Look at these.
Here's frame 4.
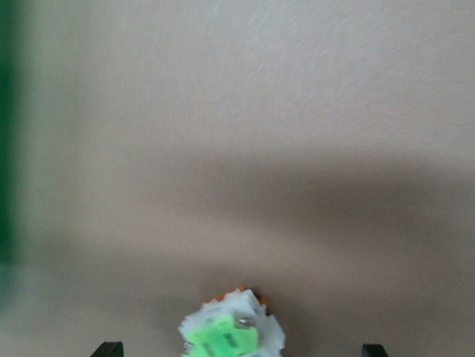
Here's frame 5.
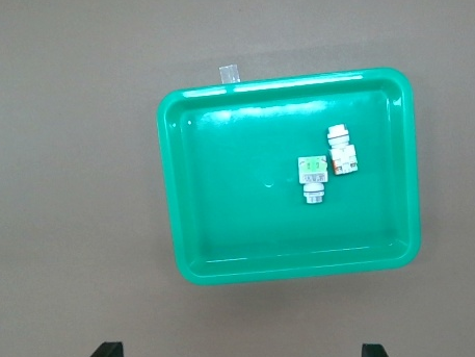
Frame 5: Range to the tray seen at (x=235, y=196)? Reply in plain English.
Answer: Somewhere near 568 millimetres.
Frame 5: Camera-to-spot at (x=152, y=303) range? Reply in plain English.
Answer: About 600 millimetres.
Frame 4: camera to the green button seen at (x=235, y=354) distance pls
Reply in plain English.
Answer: 183 millimetres, roughly.
